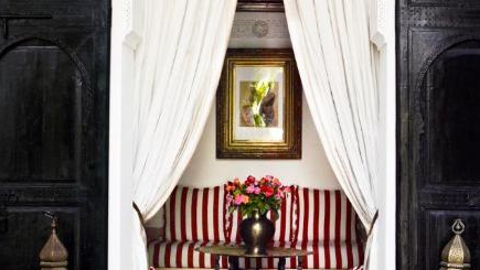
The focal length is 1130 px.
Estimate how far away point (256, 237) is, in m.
8.949
